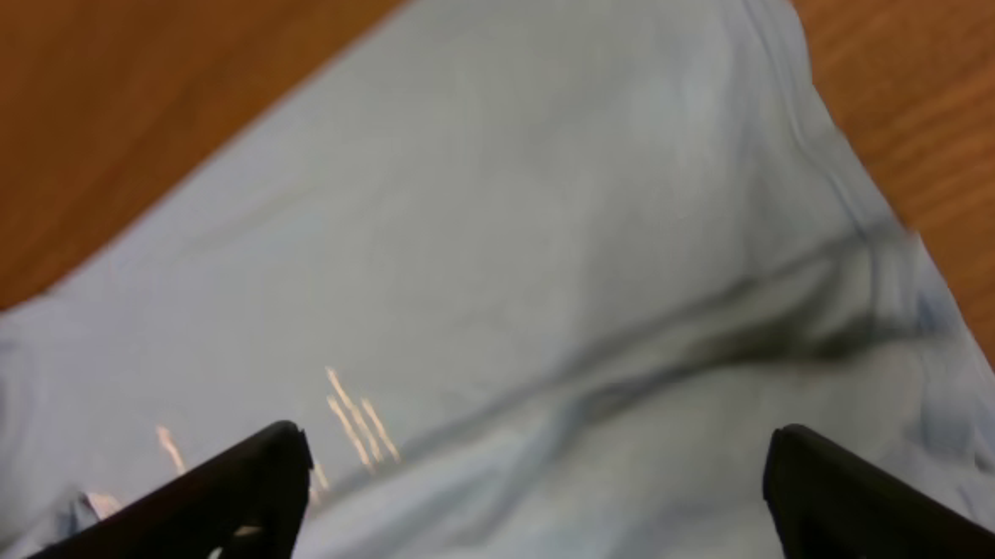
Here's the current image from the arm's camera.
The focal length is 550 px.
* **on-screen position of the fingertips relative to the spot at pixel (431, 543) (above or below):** above
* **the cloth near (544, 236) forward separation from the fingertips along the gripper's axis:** 15.9 centimeters
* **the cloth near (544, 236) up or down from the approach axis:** down
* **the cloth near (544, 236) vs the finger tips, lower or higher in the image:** higher
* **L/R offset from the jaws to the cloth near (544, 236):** right by 0.2 centimeters
